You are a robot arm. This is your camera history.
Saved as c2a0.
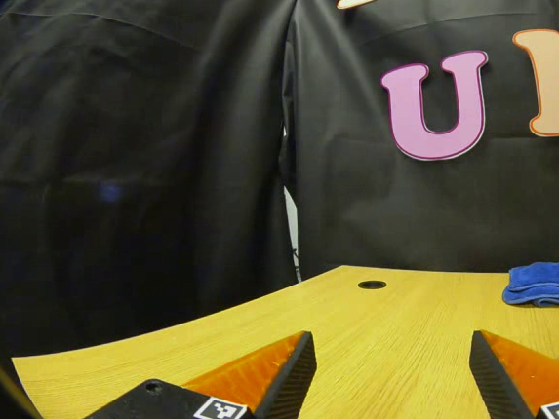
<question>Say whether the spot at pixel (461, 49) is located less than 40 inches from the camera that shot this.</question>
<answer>Yes.</answer>
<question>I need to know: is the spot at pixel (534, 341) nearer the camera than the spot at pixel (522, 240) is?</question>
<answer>Yes.</answer>
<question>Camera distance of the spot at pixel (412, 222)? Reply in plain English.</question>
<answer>Relative to the camera, the spot at pixel (412, 222) sits at a depth of 27.1 inches.</answer>
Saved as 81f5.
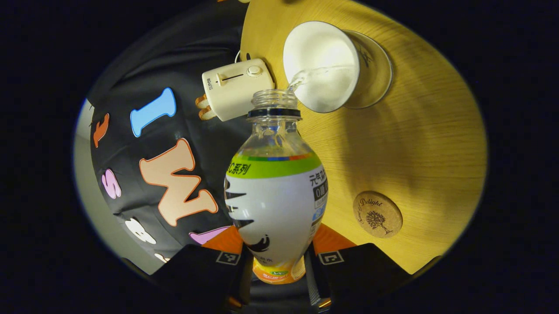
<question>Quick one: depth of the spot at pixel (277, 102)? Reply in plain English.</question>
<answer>The range from the camera to the spot at pixel (277, 102) is 3.2 inches.</answer>
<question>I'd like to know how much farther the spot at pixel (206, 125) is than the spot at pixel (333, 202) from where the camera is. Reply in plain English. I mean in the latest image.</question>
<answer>The spot at pixel (206, 125) is more remote from the camera than the spot at pixel (333, 202) by 10.1 inches.</answer>
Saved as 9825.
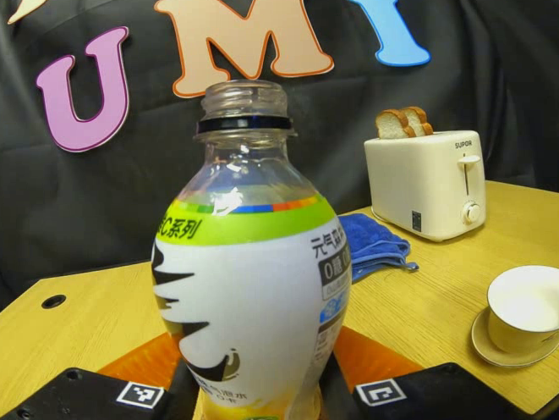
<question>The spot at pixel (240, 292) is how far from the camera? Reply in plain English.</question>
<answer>The depth of the spot at pixel (240, 292) is 2.7 inches.</answer>
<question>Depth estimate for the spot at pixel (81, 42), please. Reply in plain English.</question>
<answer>Seen from the camera, the spot at pixel (81, 42) lies at a depth of 14.9 inches.</answer>
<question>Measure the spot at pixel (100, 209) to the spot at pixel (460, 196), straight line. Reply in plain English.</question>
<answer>The distance from the spot at pixel (100, 209) to the spot at pixel (460, 196) is 25.8 inches.</answer>
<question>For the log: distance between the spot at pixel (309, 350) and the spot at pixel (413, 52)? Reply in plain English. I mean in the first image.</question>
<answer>The spot at pixel (309, 350) and the spot at pixel (413, 52) sit about 32.2 inches from each other.</answer>
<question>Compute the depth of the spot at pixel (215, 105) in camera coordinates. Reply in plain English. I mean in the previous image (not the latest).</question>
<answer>From where the picture was taken, the spot at pixel (215, 105) is about 10.4 inches away.</answer>
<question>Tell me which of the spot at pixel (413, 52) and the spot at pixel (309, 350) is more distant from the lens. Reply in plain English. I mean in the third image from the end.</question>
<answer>For the spot at pixel (413, 52) versus the spot at pixel (309, 350), the deeper object is the spot at pixel (413, 52).</answer>
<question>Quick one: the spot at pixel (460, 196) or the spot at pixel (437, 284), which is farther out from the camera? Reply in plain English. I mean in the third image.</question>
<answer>Given the spot at pixel (437, 284) and the spot at pixel (460, 196), the farther one from the lens is the spot at pixel (460, 196).</answer>
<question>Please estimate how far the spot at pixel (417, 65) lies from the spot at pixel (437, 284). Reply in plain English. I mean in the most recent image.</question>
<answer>A string stretched from the spot at pixel (417, 65) to the spot at pixel (437, 284) would measure 25.8 inches.</answer>
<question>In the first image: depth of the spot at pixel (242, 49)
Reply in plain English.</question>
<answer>Measured from the camera, the spot at pixel (242, 49) is 30.1 inches away.</answer>
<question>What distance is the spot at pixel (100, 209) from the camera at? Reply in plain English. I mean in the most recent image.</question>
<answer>The distance between the camera and the spot at pixel (100, 209) comes out to 19.3 inches.</answer>
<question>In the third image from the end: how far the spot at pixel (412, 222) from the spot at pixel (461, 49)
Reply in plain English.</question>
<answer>Measured in 3D, the distance from the spot at pixel (412, 222) to the spot at pixel (461, 49) is 20.4 inches.</answer>
